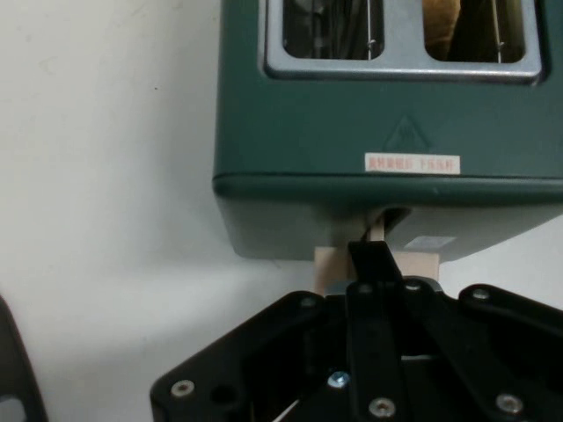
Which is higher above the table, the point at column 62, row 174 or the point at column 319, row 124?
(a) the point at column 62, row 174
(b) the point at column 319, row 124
(b) the point at column 319, row 124

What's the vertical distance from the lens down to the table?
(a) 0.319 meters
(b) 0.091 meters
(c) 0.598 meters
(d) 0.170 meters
(a) 0.319 meters

